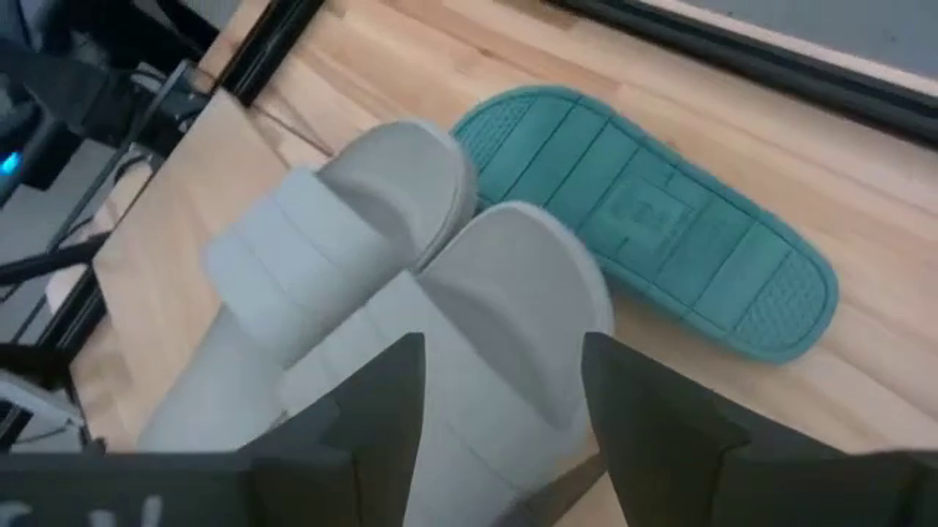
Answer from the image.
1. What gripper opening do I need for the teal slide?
about 8 centimetres
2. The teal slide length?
about 26 centimetres
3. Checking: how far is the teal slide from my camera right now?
about 28 centimetres
